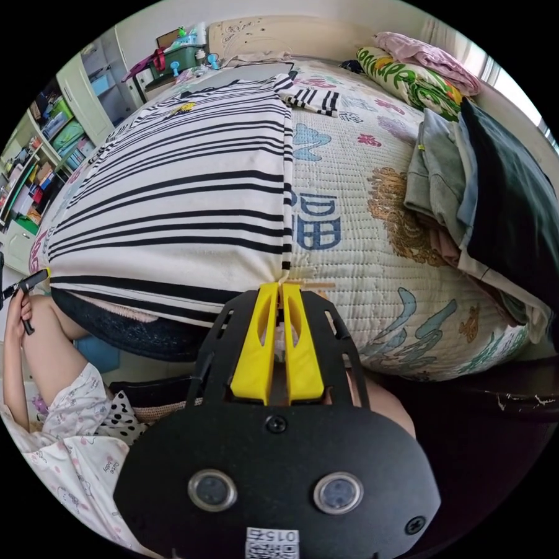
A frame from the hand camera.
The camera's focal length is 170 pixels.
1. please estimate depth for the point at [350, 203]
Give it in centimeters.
24.6 cm.
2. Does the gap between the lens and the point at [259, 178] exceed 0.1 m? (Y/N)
Y.
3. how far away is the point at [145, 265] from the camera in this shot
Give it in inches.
8.0 in.
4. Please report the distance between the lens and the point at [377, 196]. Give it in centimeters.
24.9 cm.
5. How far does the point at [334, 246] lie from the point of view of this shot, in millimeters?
223 mm.
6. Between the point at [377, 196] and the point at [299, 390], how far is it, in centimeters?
30.4 cm.
